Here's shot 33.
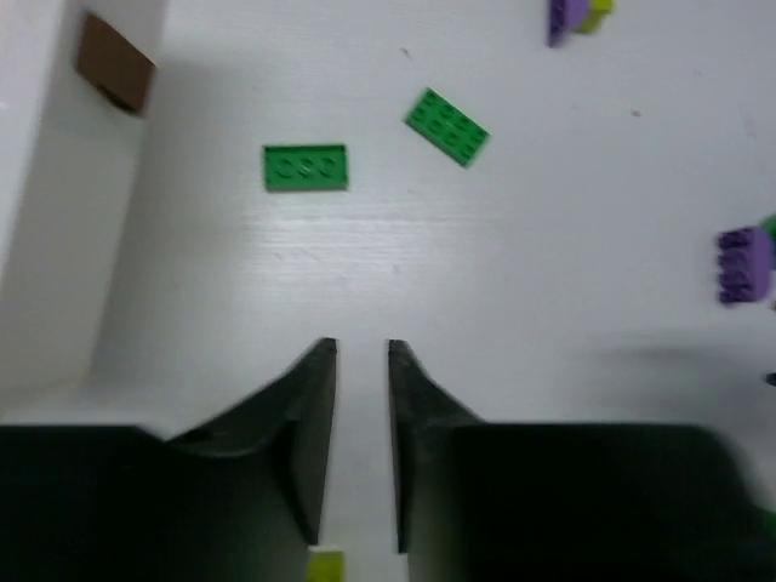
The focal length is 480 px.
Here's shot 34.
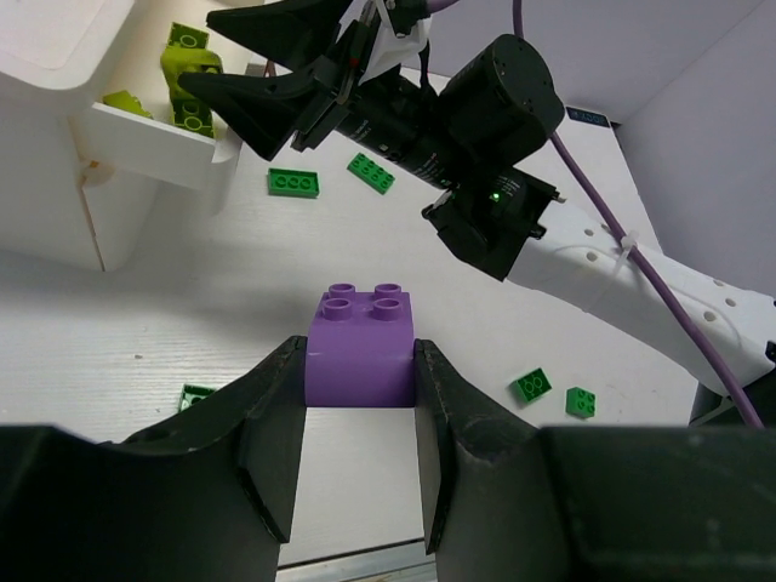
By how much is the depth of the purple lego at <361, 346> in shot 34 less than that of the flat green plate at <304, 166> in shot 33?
0.229m

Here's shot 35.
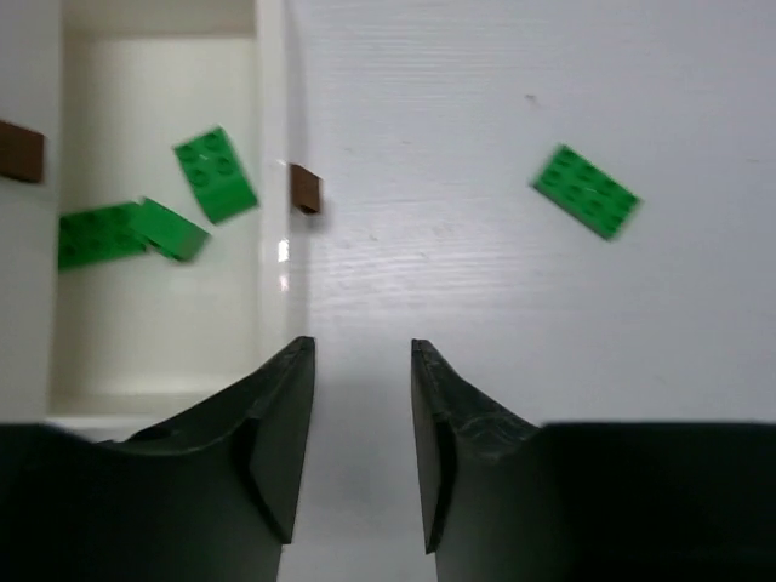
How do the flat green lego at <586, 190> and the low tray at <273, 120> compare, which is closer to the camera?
the low tray

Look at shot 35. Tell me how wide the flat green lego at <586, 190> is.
~0.034m

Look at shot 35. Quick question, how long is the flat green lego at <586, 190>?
~0.062m

